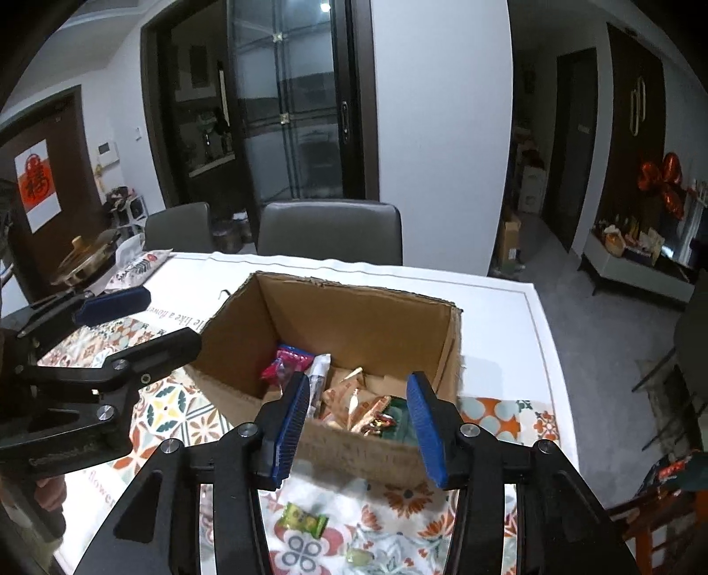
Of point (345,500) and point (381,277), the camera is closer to point (345,500).
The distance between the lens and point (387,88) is 89 cm.
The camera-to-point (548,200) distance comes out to 247 cm.
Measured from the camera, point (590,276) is 167 cm away.
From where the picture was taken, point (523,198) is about 270 cm away.
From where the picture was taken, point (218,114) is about 225 cm away.
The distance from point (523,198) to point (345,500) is 353 cm.
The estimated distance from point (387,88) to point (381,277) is 93 cm.
